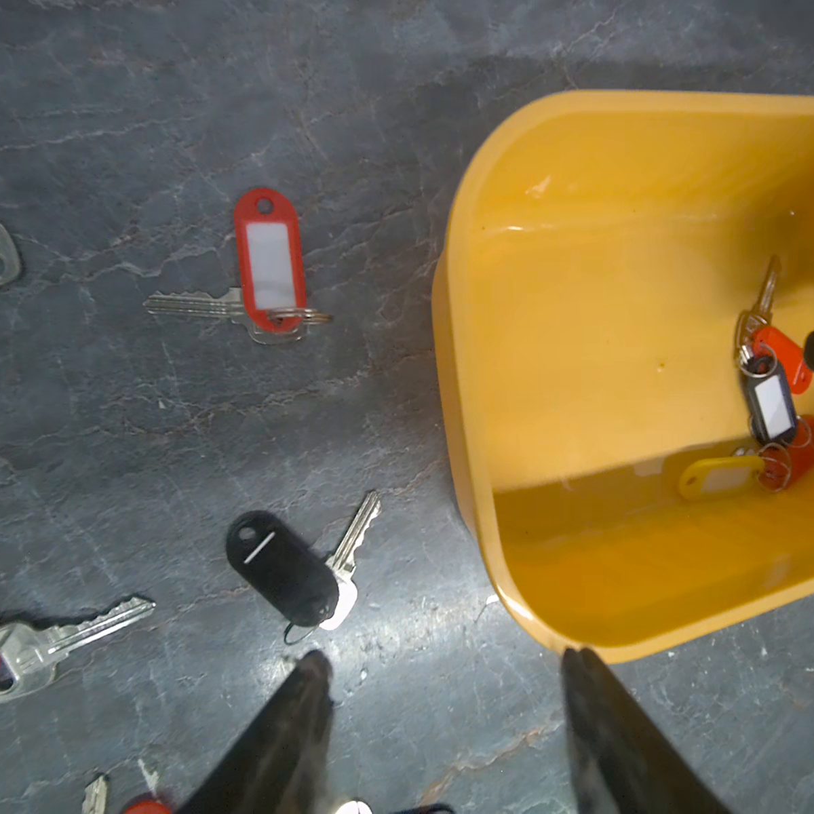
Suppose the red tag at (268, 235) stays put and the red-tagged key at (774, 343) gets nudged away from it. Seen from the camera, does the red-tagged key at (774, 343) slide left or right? Right.
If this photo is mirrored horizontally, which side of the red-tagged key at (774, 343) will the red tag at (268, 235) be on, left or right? Right.
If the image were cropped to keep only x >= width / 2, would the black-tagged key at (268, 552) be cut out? Yes.
